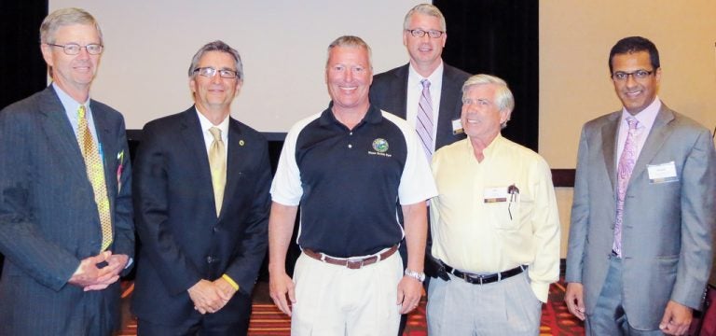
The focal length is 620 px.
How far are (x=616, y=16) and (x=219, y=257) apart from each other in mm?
5310

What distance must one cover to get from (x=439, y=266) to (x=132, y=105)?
4.07m

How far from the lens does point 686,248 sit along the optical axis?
8.38 ft

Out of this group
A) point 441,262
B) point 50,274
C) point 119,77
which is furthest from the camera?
point 119,77

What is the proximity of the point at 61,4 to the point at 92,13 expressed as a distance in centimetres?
33

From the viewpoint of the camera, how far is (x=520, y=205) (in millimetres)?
2559

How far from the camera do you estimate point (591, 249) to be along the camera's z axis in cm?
271

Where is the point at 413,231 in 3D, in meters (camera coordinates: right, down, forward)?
(0.23, 0.26, 2.58)

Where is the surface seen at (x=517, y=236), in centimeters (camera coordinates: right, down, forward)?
(66, 28, 256)

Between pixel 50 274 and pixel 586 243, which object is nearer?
pixel 50 274

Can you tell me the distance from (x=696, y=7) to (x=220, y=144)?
570cm

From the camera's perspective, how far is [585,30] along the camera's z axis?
20.9 ft

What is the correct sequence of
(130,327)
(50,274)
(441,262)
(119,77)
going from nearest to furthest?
1. (50,274)
2. (441,262)
3. (130,327)
4. (119,77)

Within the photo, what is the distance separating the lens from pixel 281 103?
5.79 meters

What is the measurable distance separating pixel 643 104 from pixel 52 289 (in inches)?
97.0

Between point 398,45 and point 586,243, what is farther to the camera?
point 398,45

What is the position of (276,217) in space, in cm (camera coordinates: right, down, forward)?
(-34, 21, 261)

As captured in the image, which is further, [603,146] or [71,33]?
[603,146]

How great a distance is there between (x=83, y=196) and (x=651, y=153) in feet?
7.41

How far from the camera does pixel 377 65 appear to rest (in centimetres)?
578

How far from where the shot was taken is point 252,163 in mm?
2656

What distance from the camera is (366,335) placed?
2.47 meters

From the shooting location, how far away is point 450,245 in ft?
8.45
